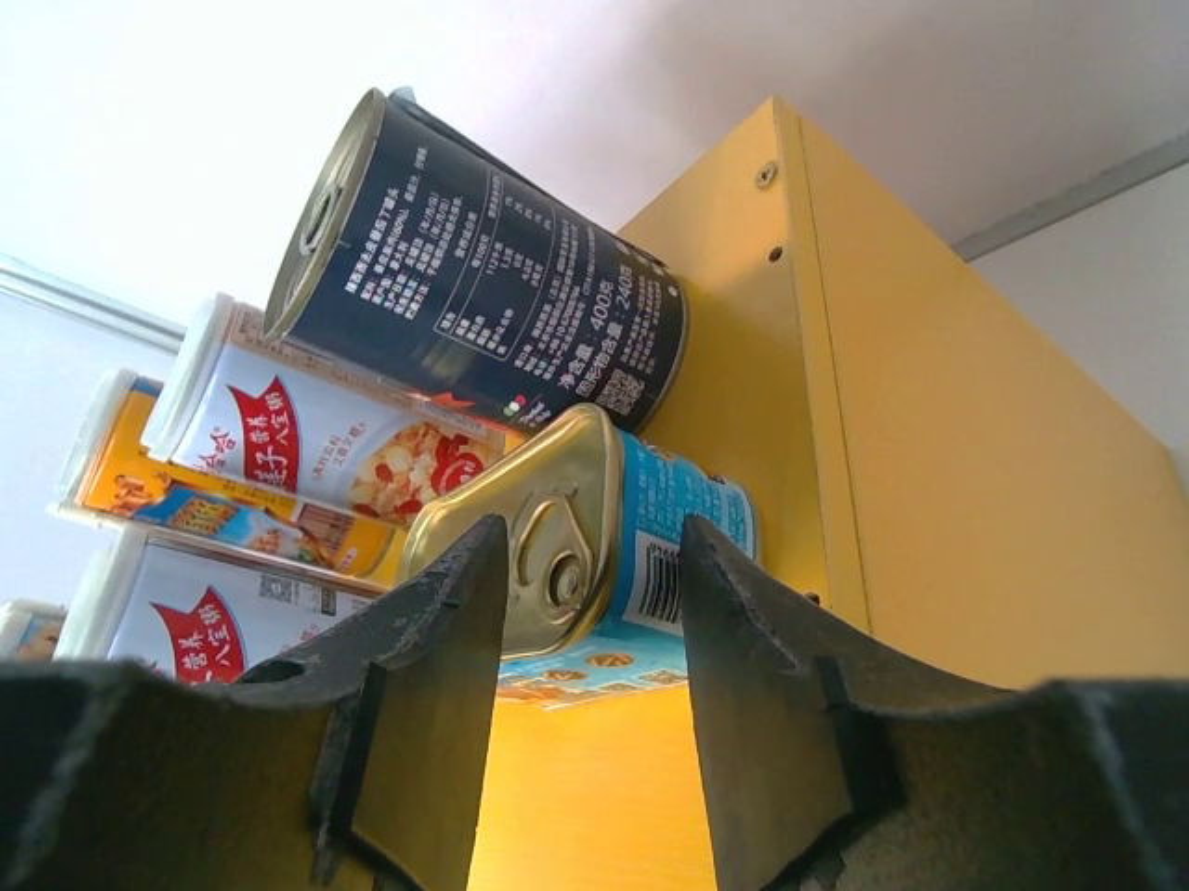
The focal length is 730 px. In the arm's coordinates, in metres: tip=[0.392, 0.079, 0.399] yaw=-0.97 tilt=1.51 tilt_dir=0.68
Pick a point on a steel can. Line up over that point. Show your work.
Steel can: at (435, 273)
Spot straight below the gripper: (591, 527)
Offset right in the image ≈ -0.019 m
Offset up in the image ≈ 0.068 m
Image right, in the arm's axes = (cos(yaw), sin(yaw)) = (cos(-0.97), sin(-0.97)) = (0.565, -0.825)
Image up, in the arm's axes = (-sin(yaw), cos(yaw)) = (0.825, 0.565)
Move = offset right · image right + offset up · image up = -0.019 · (0.565, -0.825) + 0.068 · (0.825, 0.565) = (0.045, 0.054) m
Goal = tip + move = (0.392, 0.079) + (0.045, 0.054) = (0.437, 0.133) m
Distance to move = √(0.045² + 0.054²) = 0.070 m
Lined up before moving (within 0.02 m)? 0.070 ≥ 0.02, so no
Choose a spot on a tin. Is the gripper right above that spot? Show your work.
Tin: at (108, 483)
Spot straight below the gripper: (591, 527)
Offset right in the image ≈ -0.233 m
Offset up in the image ≈ 0.090 m
Image right, in the arm's axes = (cos(yaw), sin(yaw)) = (cos(-0.97), sin(-0.97)) = (0.565, -0.825)
Image up, in the arm's axes = (-sin(yaw), cos(yaw)) = (0.825, 0.565)
Move = offset right · image right + offset up · image up = -0.233 · (0.565, -0.825) + 0.090 · (0.825, 0.565) = (-0.057, 0.243) m
Goal = tip + move = (0.392, 0.079) + (-0.057, 0.243) = (0.335, 0.322) m
Distance to move = √((-0.057)² + 0.243²) = 0.250 m
Lined up (within 0.02 m)? 0.250 ≥ 0.02, so no
